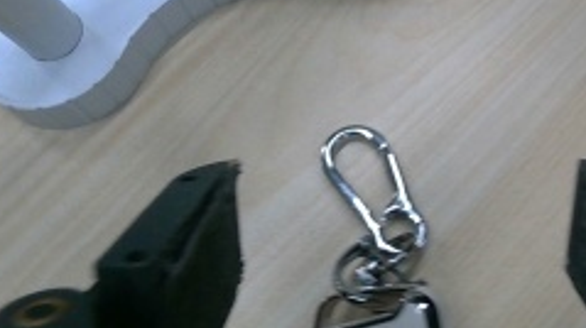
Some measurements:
To pick up the small silver clip at (x=398, y=211), how wide is it across?
1.8 cm
I'm curious how long the small silver clip at (x=398, y=211) is.
a. 4.6 cm
b. 18.5 cm
c. 9.2 cm
d. 2.3 cm
a
